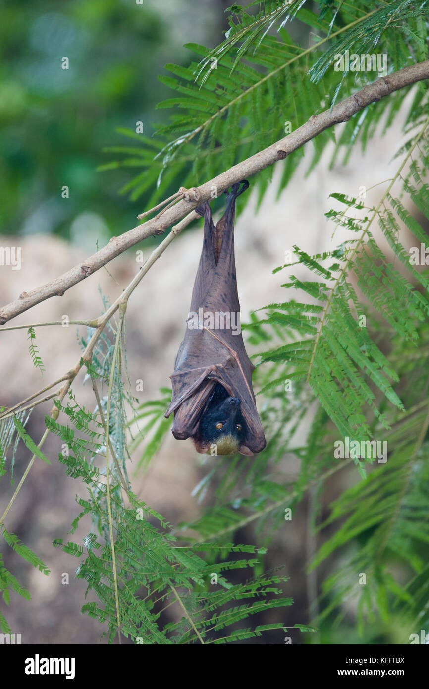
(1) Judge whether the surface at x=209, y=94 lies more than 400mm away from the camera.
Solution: Yes.
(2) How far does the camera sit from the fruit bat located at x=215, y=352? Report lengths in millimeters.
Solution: ~865mm.
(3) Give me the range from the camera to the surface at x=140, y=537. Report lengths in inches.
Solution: ~30.4in.
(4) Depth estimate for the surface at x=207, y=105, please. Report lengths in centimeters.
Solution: ~89.8cm.
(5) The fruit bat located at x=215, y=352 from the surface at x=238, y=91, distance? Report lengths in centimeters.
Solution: ~28.5cm.
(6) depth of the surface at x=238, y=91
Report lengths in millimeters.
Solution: ~898mm.
